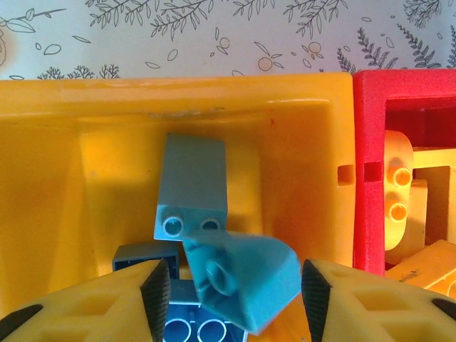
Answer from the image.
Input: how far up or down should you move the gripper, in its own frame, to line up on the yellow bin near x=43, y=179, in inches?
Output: 1.0 inches up
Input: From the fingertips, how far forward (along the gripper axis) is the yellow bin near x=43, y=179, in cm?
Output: 1.7 centimetres
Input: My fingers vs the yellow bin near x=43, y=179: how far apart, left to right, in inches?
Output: 2.7 inches left
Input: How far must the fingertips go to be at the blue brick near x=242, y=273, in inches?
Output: 0.2 inches
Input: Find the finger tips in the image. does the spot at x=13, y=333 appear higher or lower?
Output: lower
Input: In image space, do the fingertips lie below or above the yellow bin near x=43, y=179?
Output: below
